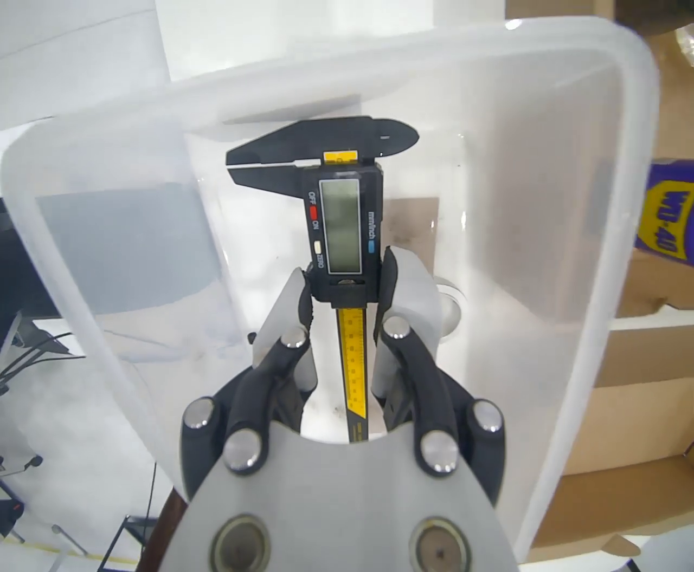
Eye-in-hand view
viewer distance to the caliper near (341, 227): 10 centimetres.
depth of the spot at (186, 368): 15 centimetres.
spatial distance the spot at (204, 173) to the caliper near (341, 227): 11 centimetres.
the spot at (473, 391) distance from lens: 21 centimetres.
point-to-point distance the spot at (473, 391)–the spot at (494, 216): 14 centimetres.
